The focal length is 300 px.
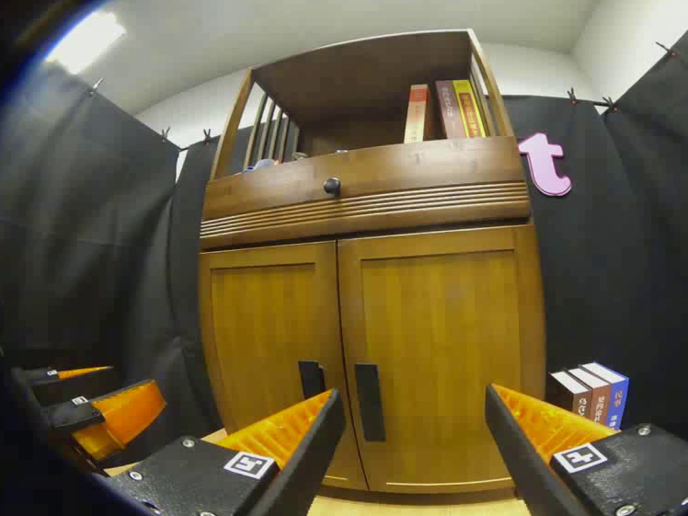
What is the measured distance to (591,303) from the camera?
70.7cm

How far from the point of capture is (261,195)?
0.503 m

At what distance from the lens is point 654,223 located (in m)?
0.593

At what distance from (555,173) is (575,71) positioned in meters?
1.465

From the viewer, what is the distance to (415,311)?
39.5cm

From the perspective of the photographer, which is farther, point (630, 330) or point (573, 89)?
point (573, 89)

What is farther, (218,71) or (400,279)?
(218,71)

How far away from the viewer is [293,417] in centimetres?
12.1

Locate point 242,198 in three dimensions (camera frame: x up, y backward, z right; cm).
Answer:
(12.3, -51.6, -19.3)

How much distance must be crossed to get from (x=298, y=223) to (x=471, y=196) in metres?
0.272

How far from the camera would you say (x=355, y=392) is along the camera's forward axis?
1.340 ft

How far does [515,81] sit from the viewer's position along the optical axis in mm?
1294

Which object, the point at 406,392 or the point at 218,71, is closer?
the point at 406,392

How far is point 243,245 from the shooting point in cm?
50.6

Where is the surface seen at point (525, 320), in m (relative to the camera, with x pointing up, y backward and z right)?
(-0.099, -0.333, 0.241)

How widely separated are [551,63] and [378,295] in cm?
225.6

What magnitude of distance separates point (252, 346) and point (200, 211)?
2.956 feet

